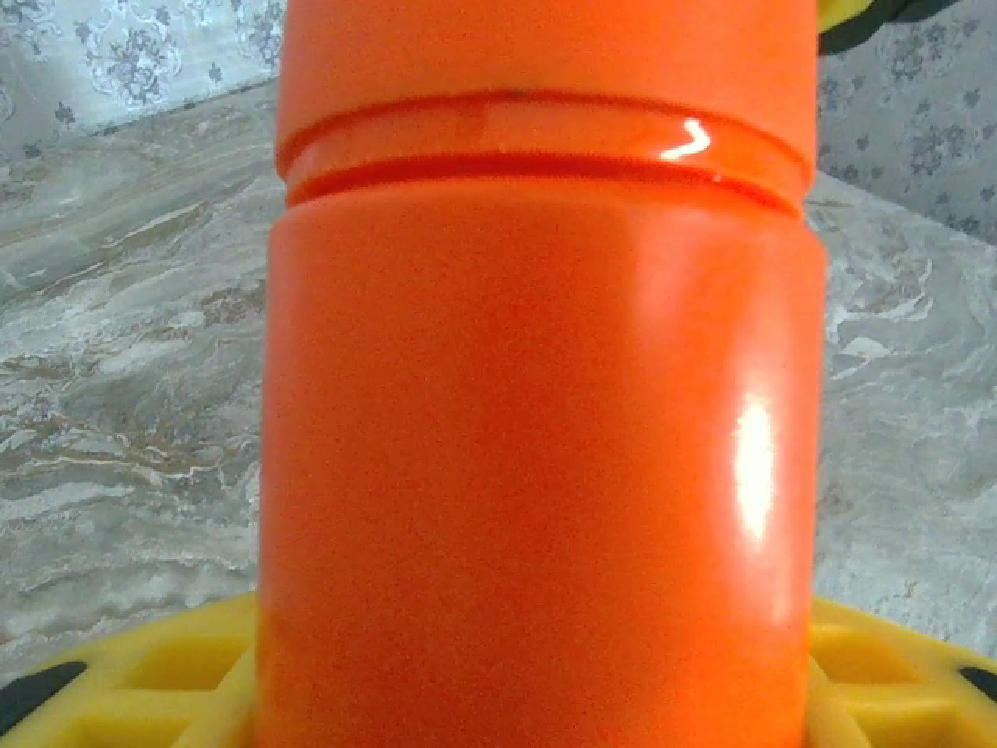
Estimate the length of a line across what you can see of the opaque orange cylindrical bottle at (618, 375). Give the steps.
Physical size ≈ 5.1 cm
Edges: (267, 366), (820, 381)
Size in pixels = √((820 − 267)² + (381 − 366)²) = 553 px
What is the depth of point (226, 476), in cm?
26.3
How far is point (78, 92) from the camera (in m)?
0.408
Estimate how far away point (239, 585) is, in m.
0.233
